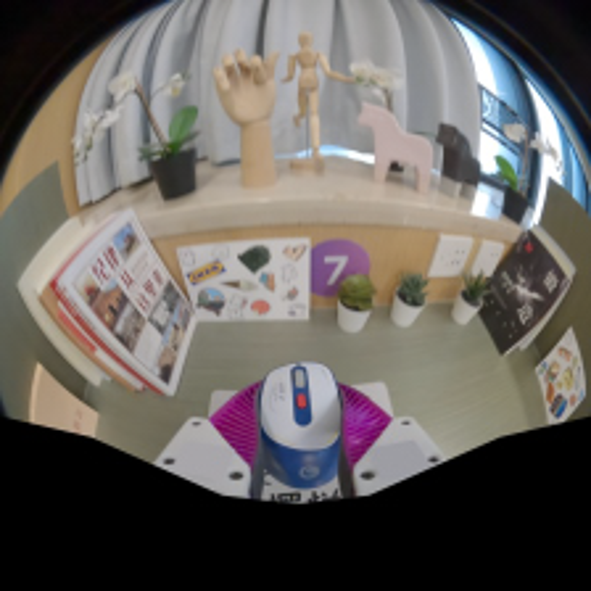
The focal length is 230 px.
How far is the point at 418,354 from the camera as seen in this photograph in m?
0.34

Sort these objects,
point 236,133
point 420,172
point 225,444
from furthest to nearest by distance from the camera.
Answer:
point 236,133 > point 420,172 > point 225,444

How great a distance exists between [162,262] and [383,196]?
1.195 feet

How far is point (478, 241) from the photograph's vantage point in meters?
0.33

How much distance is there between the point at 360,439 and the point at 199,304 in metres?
0.37

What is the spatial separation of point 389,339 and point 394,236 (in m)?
0.17

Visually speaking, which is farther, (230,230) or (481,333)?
(481,333)

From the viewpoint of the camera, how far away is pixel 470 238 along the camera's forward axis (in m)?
0.32

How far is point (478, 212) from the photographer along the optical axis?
0.31 meters

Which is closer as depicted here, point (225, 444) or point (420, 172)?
point (225, 444)

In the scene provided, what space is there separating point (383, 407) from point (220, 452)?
27.8cm

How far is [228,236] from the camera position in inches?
12.66

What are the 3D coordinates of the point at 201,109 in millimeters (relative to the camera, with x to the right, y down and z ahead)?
(-256, -503, 427)

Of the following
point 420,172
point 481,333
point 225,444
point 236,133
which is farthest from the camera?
point 236,133

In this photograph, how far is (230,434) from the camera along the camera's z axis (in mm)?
89

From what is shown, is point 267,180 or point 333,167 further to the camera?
point 333,167

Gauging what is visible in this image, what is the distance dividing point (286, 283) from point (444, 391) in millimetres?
318

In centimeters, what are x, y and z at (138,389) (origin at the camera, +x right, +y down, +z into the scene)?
(-26.1, 15.7, 29.1)

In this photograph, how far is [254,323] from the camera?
406 millimetres

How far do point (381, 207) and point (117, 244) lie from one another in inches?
14.59

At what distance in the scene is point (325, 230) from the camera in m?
0.32

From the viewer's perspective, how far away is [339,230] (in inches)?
12.70

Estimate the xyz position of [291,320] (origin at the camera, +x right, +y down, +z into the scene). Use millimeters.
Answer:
(-8, 46, 409)
